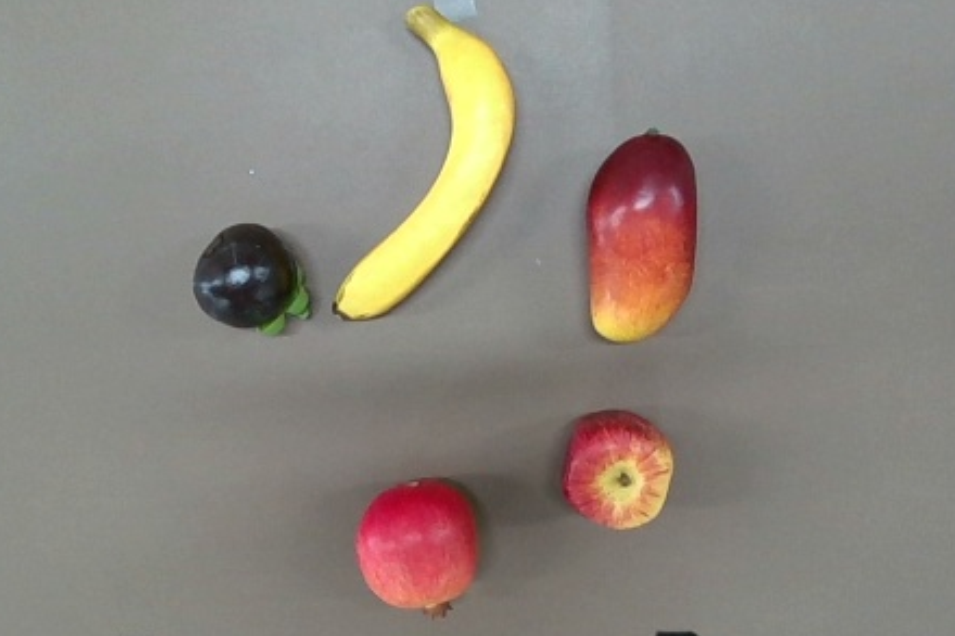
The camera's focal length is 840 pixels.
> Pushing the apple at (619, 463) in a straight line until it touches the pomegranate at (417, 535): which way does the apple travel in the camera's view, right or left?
left
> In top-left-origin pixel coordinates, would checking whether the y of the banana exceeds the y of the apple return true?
no
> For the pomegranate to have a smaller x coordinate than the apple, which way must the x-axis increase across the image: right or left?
right
